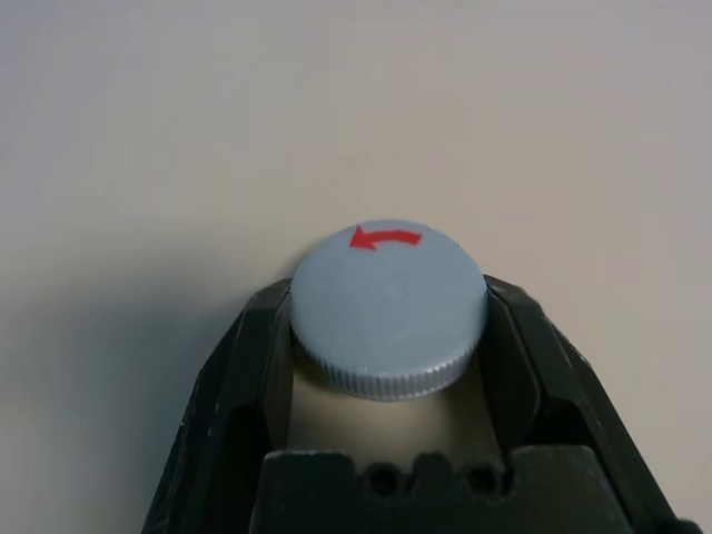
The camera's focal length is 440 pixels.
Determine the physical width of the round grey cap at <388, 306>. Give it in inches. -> 1.9 inches
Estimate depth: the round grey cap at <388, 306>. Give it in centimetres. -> 10.9 centimetres
